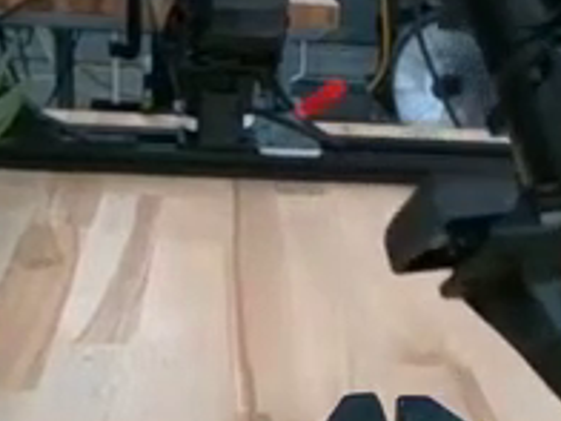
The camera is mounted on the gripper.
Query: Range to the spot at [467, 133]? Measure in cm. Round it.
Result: 87 centimeters
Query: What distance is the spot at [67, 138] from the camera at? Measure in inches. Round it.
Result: 30 inches
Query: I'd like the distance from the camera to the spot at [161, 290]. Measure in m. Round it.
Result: 0.55 meters
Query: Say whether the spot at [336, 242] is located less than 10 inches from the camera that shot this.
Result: No
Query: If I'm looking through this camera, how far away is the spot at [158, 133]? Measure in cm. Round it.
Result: 80 centimeters
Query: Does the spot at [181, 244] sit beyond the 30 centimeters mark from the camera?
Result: Yes
